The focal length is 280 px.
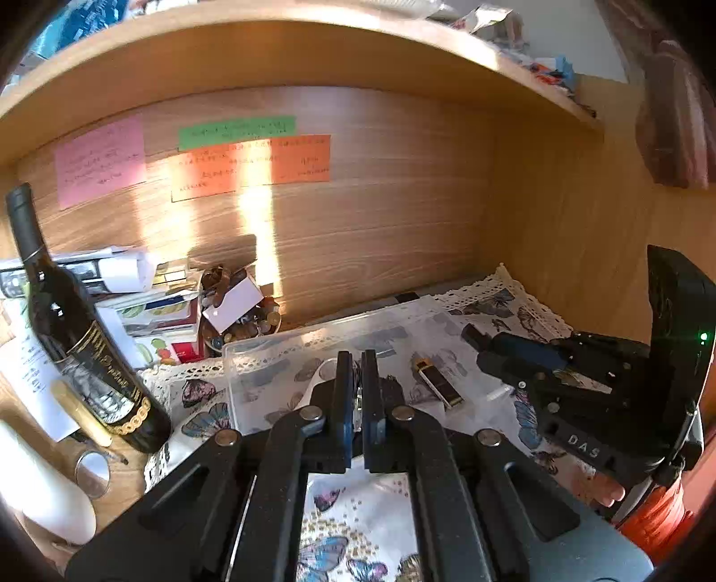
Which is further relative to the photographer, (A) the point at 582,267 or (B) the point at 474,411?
(A) the point at 582,267

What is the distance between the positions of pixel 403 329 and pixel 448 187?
0.25 meters

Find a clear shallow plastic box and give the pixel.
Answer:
(278,345)

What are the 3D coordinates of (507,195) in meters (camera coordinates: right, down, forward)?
(0.266, -0.167, 0.417)

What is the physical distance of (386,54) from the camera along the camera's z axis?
0.14 metres

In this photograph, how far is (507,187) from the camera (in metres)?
0.41

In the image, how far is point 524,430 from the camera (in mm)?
246

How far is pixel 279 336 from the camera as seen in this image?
0.27 m

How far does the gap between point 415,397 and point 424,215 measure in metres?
0.29

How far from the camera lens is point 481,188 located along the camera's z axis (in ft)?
1.48

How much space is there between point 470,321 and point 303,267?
270 mm

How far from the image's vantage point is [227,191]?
0.29 metres

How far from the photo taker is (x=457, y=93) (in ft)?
0.83

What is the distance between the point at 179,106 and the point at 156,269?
19.4 cm

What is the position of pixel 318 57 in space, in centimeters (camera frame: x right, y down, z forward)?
(-2.8, -16.7, 14.3)

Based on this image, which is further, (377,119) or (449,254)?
(449,254)

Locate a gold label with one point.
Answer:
(112, 367)

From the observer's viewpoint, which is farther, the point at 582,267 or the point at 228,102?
the point at 582,267

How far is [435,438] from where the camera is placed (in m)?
0.06
